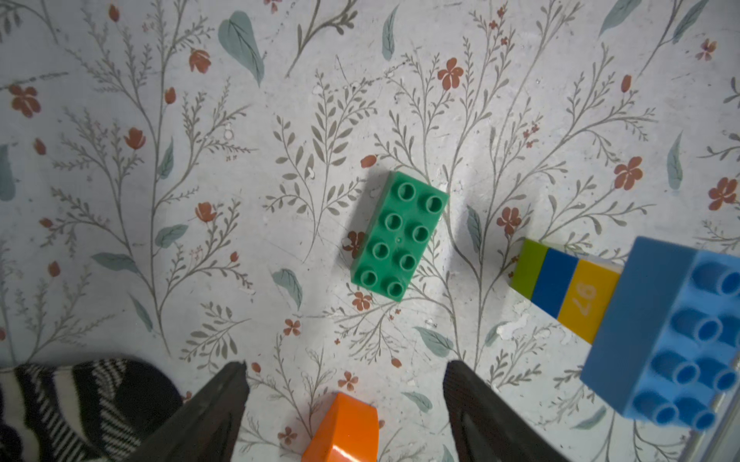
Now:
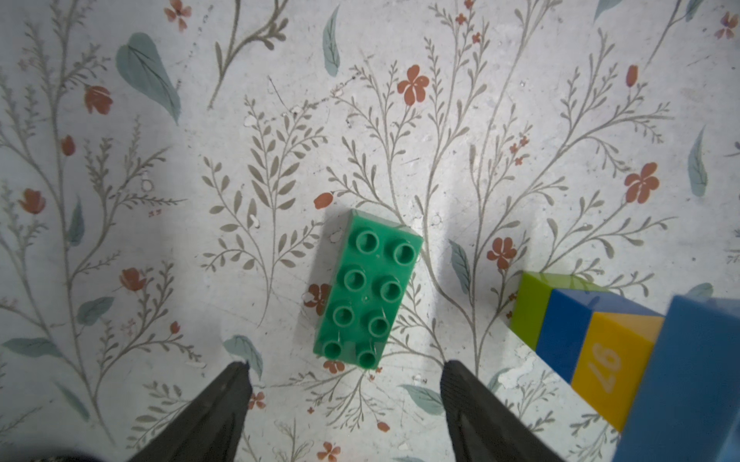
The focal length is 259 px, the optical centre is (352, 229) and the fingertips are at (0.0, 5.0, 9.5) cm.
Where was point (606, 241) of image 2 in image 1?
[596, 219]
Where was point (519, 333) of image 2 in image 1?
[518, 289]
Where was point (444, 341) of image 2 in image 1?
[454, 292]
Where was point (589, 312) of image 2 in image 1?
[576, 260]
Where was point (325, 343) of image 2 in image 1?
[363, 273]
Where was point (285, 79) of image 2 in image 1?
[349, 58]
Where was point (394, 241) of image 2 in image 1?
[426, 194]
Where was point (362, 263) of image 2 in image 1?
[399, 210]
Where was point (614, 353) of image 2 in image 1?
[592, 287]
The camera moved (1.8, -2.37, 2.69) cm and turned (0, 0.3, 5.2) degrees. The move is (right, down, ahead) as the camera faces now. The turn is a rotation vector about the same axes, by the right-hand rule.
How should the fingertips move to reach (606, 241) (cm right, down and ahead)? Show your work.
Match in image 1: (596, 219)
Lens distortion: small
Corrected for the turn = (596, 219) rotated by (0, -0.3, -5.2) degrees = (592, 197)
Disparity in y = 197 - 241 = -44 px
Pixels from centre = 197 - 229 = -32 px
Depth = (focal length · move down - pixels from centre · move ahead) / disparity = (259 · (-2.37) - (-32) · 2.69) / (-44) = (-613.83 - (-86.08)) / (-44) = -527.75 / (-44) = 12.0 cm
Right of the camera = (x - centre x) · depth / focal length = (606 - 352) · 12.0 / 259 = 11.8 cm
Down from the camera = (y - centre y) · depth / focal length = (241 - 229) · 12.0 / 259 = 0.6 cm
From the fingertips = (right, down, depth) - fingertips = (11.8, 0.6, 12.0) - (0.0, 5.0, 9.5) = (11.8, -4.4, 2.5) cm
Between the fingers? no
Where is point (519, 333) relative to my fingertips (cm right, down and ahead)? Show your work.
Match in image 1: (518, 289)
Lens distortion: small
Corrected for the turn = (518, 289) rotated by (0, -0.3, -5.2) degrees = (521, 274)
Disparity in y = 274 - 333 = -59 px
Pixels from centre = 274 - 229 = 45 px
Depth = (focal length · move down - pixels from centre · move ahead) / disparity = (259 · (-2.37) - 45 · 2.69) / (-59) = (-613.83 - 121.05) / (-59) = -734.88 / (-59) = 12.5 cm
Right of the camera ≈ 8.1 cm
Down from the camera ≈ 4.7 cm
From the fingertips = (right, down, depth) - fingertips = (8.1, 4.7, 12.5) - (0.0, 5.0, 9.5) = (8.1, -0.3, 3.0) cm
Between the fingers? no
